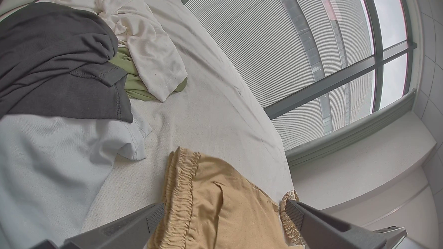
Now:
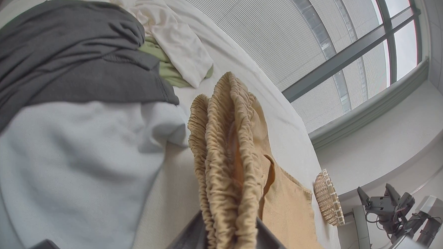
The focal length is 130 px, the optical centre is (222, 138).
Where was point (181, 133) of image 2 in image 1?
[129, 149]
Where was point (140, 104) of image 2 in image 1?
[96, 120]
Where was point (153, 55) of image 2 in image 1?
[121, 68]
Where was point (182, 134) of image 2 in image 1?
[130, 151]
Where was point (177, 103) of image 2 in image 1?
[130, 121]
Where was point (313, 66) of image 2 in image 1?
[299, 87]
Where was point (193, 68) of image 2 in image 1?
[162, 82]
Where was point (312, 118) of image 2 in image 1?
[291, 137]
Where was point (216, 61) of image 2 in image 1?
[192, 75]
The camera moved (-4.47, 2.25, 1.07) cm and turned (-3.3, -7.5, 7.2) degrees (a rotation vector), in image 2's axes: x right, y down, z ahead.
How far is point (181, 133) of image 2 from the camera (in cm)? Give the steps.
In image 1: (129, 149)
Lens distortion: too large to triangulate
Depth ≈ 13.1 cm
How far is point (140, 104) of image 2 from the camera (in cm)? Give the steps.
In image 1: (96, 120)
Lens distortion: too large to triangulate
Depth ≈ 10.8 cm
